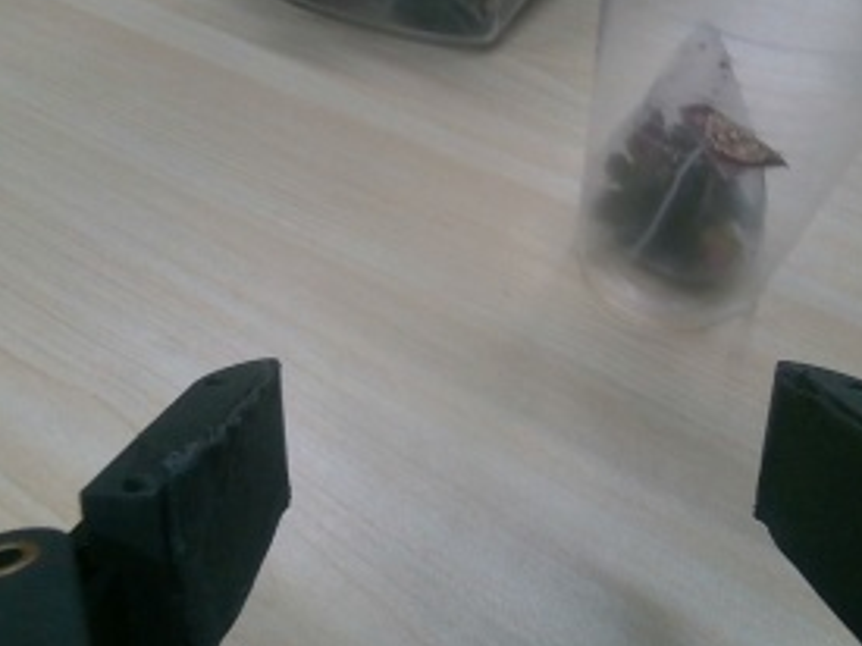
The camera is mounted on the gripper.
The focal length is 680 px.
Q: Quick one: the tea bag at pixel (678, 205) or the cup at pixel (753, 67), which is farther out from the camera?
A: The tea bag
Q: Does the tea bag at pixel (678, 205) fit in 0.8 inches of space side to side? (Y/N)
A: N
